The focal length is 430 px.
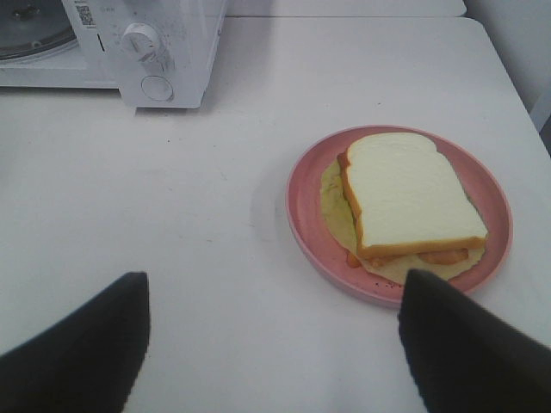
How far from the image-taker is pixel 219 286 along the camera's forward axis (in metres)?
0.390

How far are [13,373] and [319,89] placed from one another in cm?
53.6

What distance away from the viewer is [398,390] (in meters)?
0.332

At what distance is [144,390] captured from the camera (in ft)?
1.100

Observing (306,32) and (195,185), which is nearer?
(195,185)

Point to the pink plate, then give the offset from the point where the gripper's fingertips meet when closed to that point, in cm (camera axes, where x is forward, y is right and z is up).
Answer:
(306, 210), offset (30.9, 3.1, 1.1)

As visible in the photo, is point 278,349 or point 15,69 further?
point 15,69

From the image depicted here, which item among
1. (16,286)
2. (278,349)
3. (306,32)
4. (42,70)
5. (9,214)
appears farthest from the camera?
(306,32)

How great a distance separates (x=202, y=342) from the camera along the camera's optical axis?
35.8cm

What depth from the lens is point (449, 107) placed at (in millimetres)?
542

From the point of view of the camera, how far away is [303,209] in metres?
0.429

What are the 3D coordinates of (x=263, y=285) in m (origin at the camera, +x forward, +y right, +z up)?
(0.390, -0.011, -0.086)

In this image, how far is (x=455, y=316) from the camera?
3.61 inches

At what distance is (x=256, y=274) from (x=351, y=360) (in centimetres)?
10.9

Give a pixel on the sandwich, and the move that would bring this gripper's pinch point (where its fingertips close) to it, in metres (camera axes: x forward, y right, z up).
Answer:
(409, 199), offset (0.265, 0.120, 0.023)

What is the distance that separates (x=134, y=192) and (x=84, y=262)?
90 mm

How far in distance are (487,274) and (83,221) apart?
1.256ft

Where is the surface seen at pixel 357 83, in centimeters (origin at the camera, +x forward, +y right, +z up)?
(57.8, 11.0, 14.4)

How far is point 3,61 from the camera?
0.533 metres
